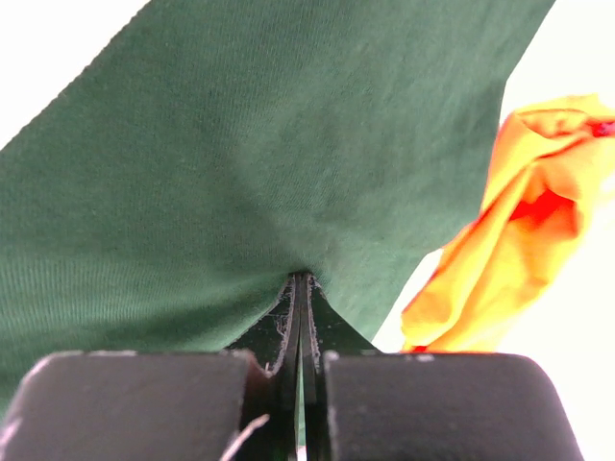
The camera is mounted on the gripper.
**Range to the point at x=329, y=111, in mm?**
111 mm.

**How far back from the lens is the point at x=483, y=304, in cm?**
21.7 cm.

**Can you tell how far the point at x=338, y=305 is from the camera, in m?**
0.170 m.

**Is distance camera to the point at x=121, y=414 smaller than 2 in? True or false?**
True.

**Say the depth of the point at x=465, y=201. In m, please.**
0.171 m.

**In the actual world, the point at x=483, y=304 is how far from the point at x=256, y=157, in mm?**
175 mm.

